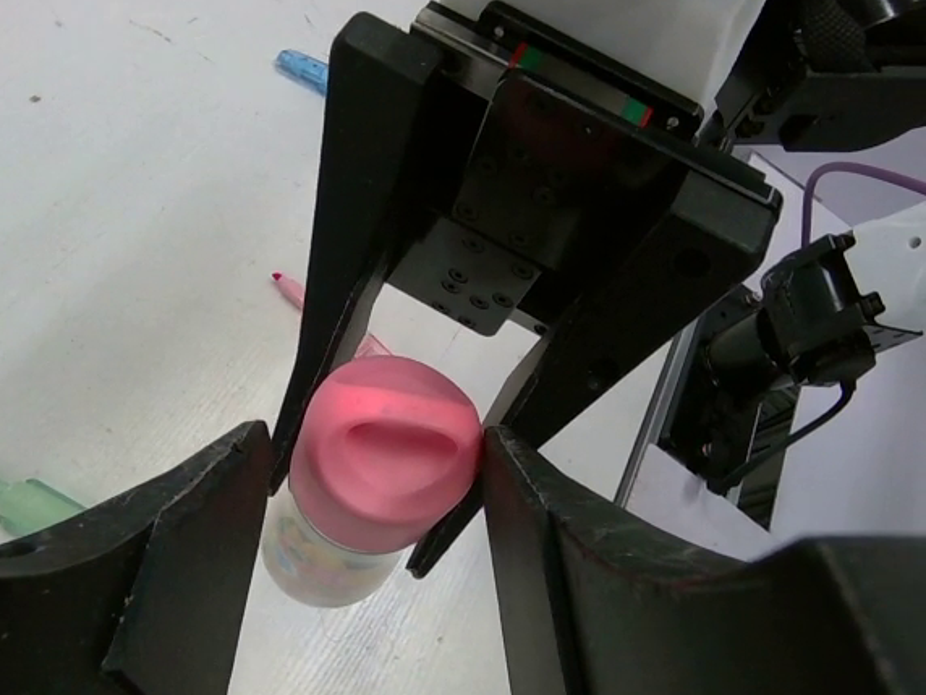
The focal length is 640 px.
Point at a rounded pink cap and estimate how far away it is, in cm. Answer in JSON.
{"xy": [384, 462], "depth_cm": 13.5}
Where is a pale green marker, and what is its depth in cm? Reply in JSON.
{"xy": [28, 506], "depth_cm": 31.4}
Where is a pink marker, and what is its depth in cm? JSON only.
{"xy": [290, 289], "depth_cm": 42.1}
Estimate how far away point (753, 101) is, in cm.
18.6
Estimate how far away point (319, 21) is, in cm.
54.2
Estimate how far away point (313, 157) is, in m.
0.48
